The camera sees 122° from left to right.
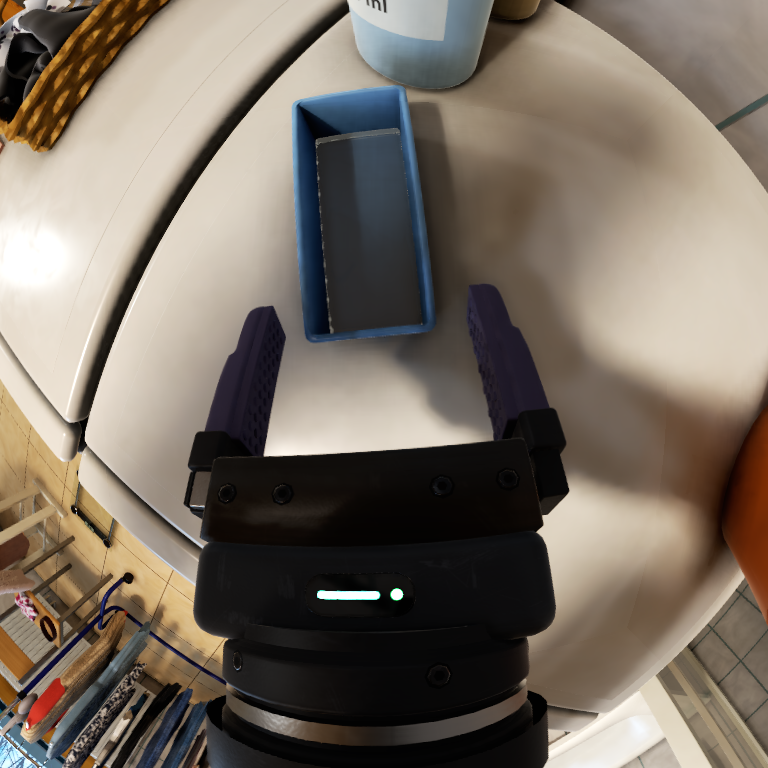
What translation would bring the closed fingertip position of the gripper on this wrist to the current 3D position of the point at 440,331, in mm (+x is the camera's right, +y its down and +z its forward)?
(33, 0, 51)

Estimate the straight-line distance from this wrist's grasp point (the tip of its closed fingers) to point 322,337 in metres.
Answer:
0.023

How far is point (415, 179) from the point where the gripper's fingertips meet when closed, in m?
0.056

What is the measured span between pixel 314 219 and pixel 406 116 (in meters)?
0.063

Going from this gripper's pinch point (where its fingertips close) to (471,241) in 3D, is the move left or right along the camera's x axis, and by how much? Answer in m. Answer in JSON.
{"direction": "right", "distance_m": 0.049}

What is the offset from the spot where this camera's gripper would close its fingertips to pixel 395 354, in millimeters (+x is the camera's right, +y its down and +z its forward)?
(10, 12, 53)

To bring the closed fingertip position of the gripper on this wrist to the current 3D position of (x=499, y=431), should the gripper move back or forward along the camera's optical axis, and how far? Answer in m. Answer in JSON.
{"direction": "back", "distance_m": 0.034}

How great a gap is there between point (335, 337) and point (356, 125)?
0.113 m

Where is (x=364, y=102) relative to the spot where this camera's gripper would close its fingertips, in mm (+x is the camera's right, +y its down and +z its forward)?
(-4, -101, 1)

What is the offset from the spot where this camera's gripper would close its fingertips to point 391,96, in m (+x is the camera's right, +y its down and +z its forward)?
(0.008, -0.102, -0.002)

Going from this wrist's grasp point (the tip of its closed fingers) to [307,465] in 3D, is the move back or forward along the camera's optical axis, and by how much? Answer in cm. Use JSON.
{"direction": "back", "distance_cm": 5.6}

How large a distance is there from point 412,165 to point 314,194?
0.053 metres

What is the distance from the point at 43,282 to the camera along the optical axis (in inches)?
7.38

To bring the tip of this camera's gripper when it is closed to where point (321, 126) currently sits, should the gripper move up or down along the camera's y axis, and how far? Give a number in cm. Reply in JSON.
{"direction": "up", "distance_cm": 10.1}

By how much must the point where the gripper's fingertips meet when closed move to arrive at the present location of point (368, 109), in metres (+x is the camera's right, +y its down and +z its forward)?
(-0.003, -0.102, 0.007)

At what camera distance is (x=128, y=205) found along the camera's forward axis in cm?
17.7

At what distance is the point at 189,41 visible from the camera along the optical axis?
156 mm

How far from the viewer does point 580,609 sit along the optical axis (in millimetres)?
198

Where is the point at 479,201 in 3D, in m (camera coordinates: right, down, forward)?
(0.050, -0.096, 0.168)

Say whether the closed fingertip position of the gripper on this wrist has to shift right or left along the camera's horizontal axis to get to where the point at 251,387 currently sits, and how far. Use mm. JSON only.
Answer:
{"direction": "left", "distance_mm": 34}
